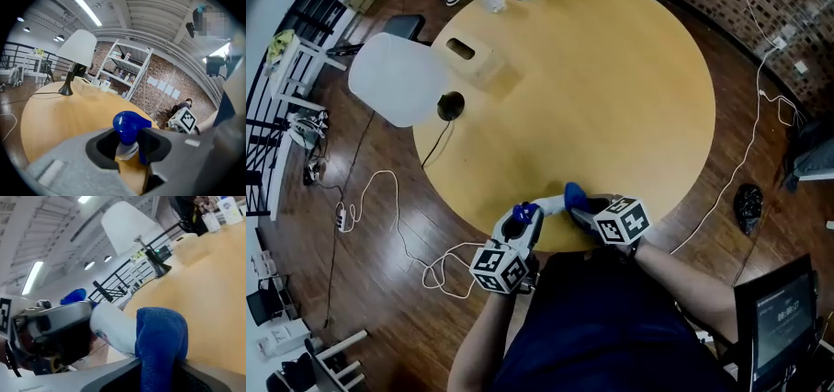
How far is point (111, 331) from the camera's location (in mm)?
125

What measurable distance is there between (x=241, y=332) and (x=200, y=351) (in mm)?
60

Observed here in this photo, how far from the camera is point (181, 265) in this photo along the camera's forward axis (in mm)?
406

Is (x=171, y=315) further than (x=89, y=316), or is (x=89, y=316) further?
(x=89, y=316)

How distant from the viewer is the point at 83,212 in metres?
2.900

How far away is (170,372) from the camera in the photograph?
0.239 ft

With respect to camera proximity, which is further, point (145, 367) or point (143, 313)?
point (143, 313)

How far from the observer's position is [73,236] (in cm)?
346.5

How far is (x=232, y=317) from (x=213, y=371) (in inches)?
4.19

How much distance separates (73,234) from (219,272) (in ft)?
13.118

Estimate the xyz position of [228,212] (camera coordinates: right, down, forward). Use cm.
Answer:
(47.1, -43.0, 32.5)

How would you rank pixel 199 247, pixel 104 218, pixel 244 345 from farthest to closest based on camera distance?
pixel 104 218 → pixel 199 247 → pixel 244 345

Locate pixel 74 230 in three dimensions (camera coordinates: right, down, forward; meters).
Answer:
(-1.529, -1.872, 3.239)

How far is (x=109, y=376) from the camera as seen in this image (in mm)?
68

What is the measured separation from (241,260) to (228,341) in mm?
212

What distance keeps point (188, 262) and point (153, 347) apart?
0.415 metres

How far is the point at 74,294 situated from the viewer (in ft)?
0.575

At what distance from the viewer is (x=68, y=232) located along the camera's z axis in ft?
10.620

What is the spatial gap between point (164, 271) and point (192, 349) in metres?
0.411

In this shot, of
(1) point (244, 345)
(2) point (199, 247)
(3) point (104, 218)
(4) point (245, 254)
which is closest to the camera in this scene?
(1) point (244, 345)

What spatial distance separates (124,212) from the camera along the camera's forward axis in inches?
15.80

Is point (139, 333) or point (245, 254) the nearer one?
point (139, 333)

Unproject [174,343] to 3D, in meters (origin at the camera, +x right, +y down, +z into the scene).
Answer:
(0.042, 0.043, 0.083)
